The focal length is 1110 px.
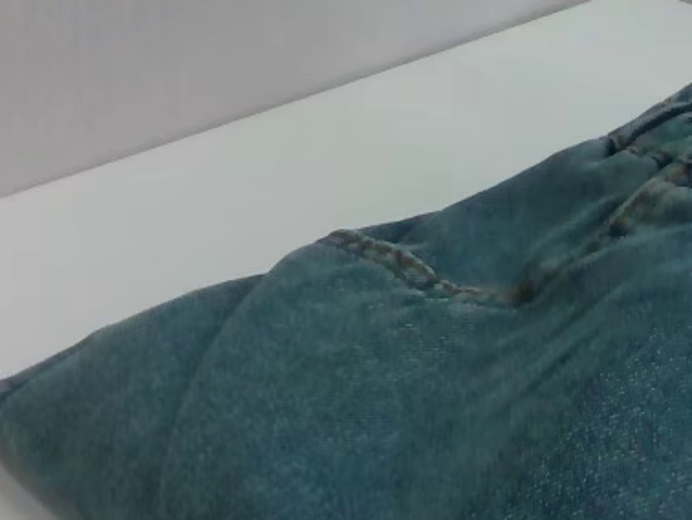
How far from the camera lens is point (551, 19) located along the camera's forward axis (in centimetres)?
60.4

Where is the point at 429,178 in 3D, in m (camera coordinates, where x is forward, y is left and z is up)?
(0.430, -0.032, 0.031)

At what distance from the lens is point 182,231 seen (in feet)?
1.241

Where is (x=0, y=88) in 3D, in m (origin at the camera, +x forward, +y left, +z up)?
(0.369, 0.113, 0.056)

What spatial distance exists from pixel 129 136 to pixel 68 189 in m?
0.033

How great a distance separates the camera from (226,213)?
0.392 m

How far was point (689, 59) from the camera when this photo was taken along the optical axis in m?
0.580

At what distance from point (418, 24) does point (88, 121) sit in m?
0.187

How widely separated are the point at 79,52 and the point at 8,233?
6.6 cm

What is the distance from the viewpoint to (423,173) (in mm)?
434

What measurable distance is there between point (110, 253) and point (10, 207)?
1.84 inches

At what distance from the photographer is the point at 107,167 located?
1.343ft

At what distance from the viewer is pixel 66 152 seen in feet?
1.304

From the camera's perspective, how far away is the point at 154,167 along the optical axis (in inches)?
16.26

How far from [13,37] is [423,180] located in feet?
0.514

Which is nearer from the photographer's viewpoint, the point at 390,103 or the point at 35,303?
the point at 35,303

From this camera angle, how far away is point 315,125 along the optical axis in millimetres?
457

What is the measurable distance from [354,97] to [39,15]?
0.157 meters

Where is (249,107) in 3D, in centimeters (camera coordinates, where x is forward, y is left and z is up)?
(45.7, 3.9, 6.2)
